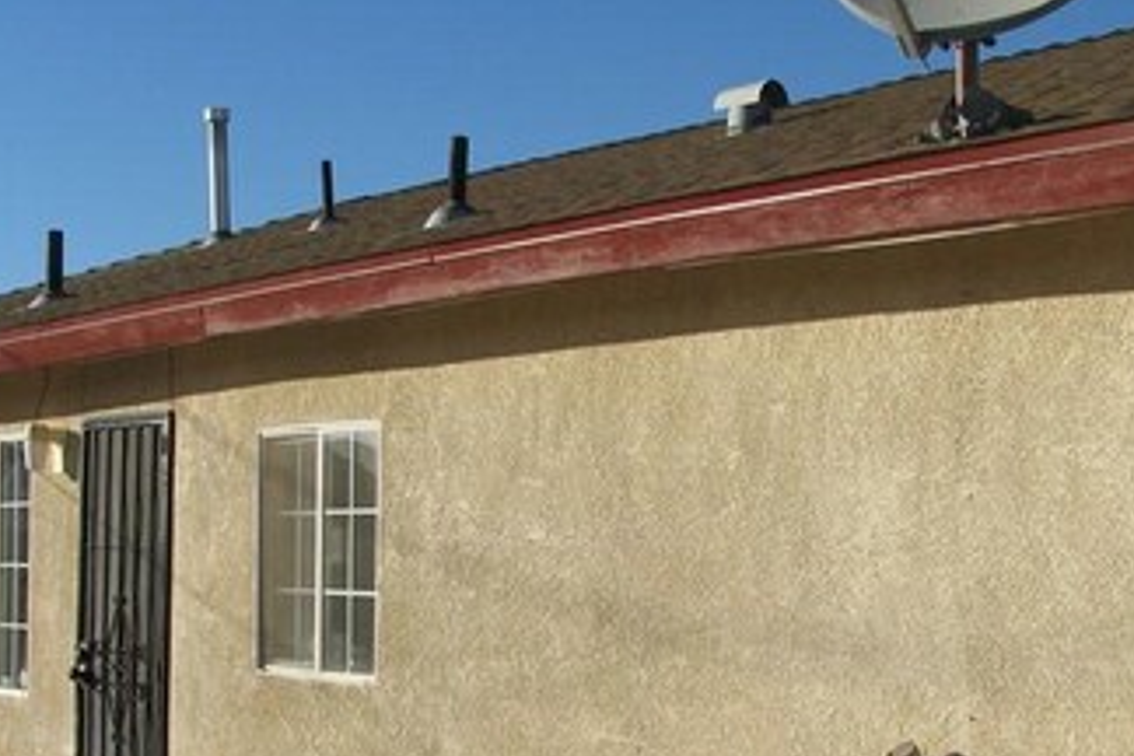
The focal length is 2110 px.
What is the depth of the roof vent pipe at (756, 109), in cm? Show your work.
Edge pixels: (720, 117), (788, 92)
Actual size ~ 32.5 cm
Size in the image = sqrt((788 - 720)**2 + (117 - 92)**2) = 72 px
Depth = focal length * actual size / size in the image = 2110 * 32.5 / 72 = 952.4 cm
